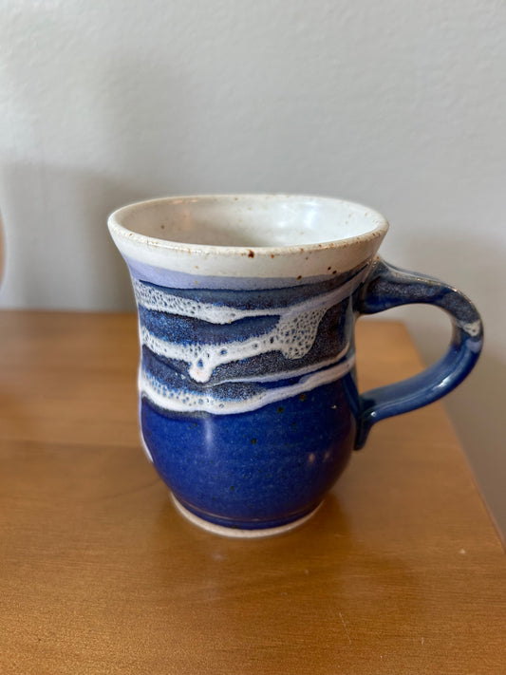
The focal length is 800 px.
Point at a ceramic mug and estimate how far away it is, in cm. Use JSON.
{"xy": [268, 348], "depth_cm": 25.5}
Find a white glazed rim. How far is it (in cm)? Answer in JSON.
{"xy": [242, 250], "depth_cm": 23.7}
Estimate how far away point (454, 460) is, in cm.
34.3
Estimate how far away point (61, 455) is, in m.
0.34
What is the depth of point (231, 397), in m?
0.26
